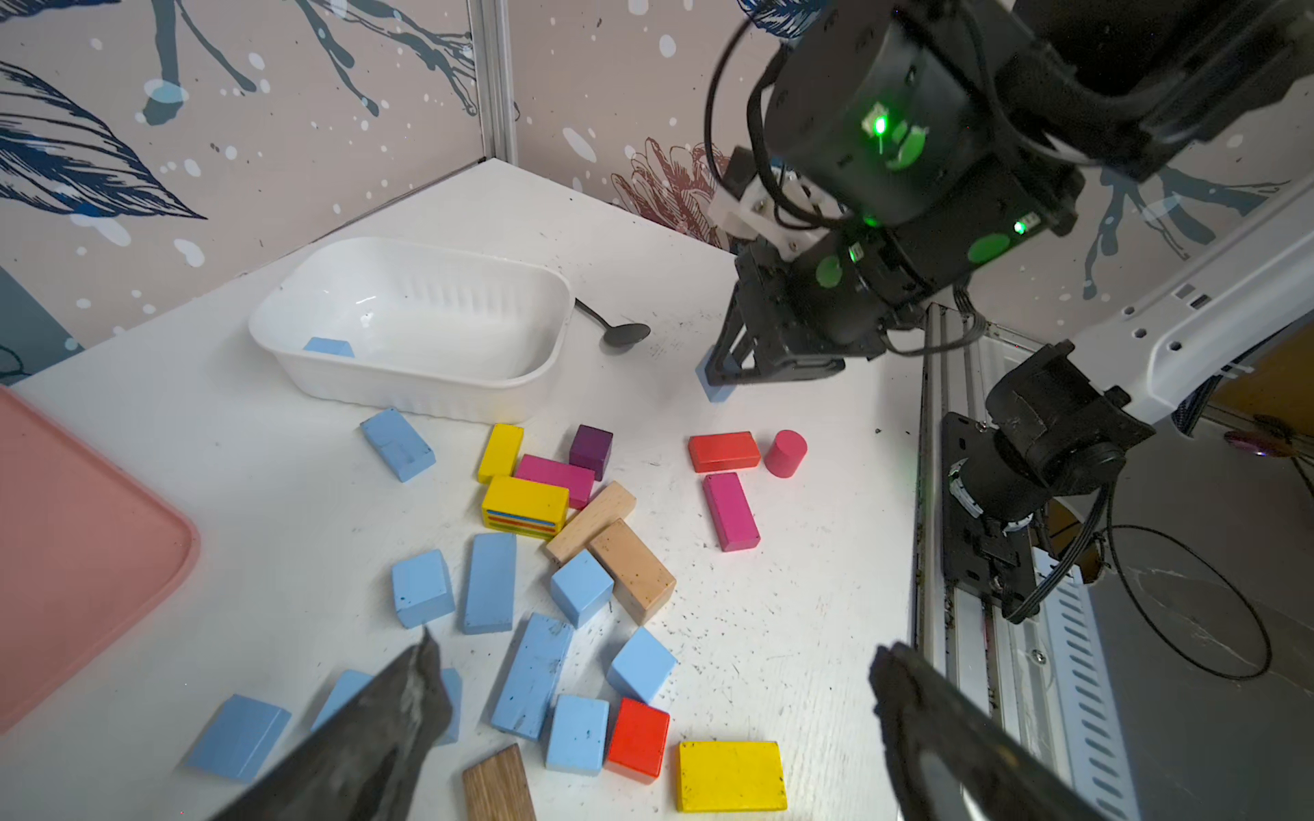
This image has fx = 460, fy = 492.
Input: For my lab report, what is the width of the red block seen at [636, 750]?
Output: 2.9 centimetres
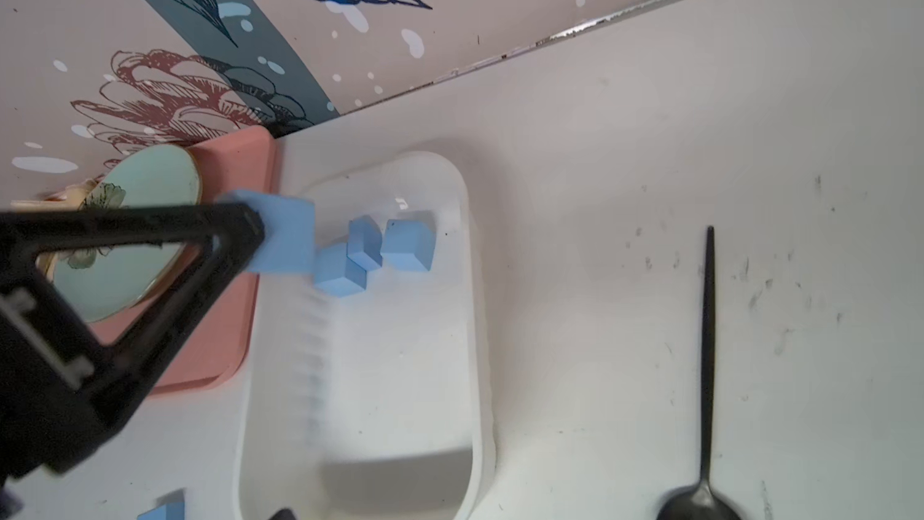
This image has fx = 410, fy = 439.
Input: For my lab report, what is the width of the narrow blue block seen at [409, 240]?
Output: 3.9 centimetres
